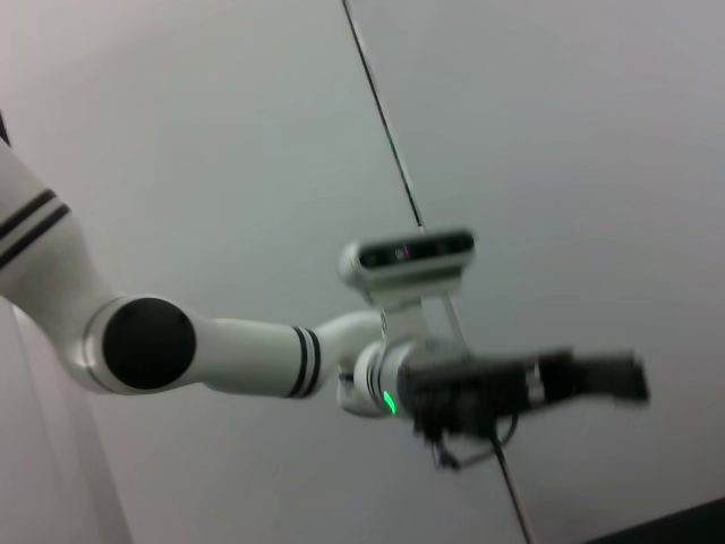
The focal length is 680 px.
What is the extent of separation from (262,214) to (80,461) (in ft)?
0.988

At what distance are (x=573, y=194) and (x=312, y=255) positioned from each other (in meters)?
0.253

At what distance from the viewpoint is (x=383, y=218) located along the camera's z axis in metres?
0.648

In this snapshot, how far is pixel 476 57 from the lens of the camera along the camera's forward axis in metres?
0.653

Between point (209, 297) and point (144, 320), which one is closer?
point (144, 320)

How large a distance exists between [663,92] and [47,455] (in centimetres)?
69.2

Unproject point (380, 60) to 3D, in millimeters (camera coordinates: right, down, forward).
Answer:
(9, -203, 655)

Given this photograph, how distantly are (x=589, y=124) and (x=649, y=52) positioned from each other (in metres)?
0.088

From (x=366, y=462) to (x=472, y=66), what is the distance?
0.386 m

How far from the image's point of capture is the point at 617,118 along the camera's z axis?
65.0 cm

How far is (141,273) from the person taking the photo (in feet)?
2.183

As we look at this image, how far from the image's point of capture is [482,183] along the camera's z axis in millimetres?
647

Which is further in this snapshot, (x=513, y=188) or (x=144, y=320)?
(x=513, y=188)

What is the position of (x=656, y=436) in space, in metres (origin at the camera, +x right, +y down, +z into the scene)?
(0.261, 0.149, 0.633)

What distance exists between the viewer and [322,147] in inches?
25.88

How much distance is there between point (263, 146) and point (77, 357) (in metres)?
0.317

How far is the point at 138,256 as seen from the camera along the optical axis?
0.666 meters

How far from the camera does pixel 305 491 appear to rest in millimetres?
643

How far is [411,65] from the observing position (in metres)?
0.653

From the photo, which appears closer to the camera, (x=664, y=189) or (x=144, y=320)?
(x=144, y=320)

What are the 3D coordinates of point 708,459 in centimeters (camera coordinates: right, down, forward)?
(30.8, 16.9, 63.0)
